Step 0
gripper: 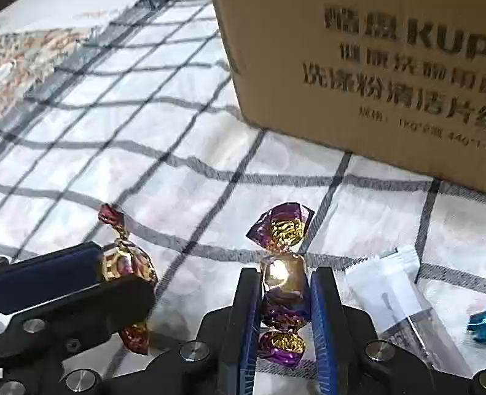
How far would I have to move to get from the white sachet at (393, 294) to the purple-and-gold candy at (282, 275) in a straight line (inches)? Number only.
2.3

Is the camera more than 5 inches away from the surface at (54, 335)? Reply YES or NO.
NO.

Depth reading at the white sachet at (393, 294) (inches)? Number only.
5.6

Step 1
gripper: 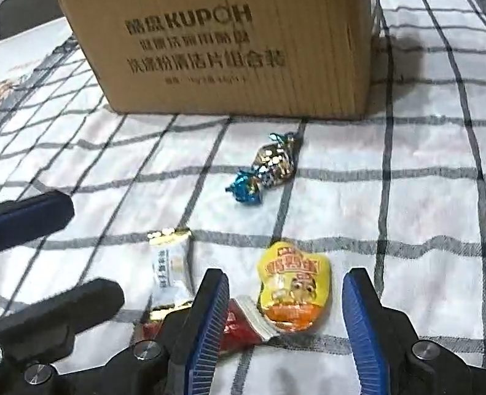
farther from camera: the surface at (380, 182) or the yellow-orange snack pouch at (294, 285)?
surface at (380, 182)

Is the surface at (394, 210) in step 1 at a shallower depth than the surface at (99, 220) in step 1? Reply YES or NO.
YES.

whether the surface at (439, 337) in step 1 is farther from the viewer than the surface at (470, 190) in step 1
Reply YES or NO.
NO.

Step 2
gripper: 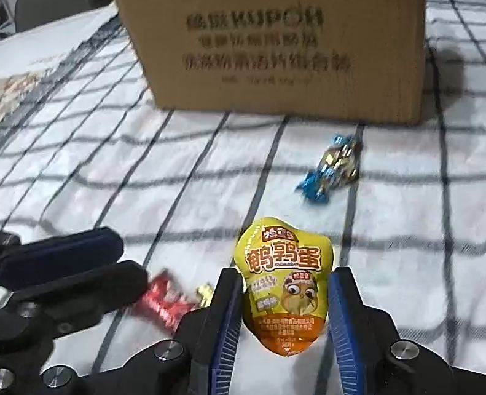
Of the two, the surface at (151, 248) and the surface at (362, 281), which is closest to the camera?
surface at (362, 281)

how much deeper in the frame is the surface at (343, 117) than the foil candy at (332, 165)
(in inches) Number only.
1.6

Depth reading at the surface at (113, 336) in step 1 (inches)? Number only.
7.5

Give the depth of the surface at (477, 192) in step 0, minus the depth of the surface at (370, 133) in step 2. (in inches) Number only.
-3.2

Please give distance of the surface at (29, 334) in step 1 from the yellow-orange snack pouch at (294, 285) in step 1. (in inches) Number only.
4.4

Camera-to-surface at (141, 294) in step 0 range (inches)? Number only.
5.0

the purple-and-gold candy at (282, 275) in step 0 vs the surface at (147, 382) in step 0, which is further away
purple-and-gold candy at (282, 275) in step 0

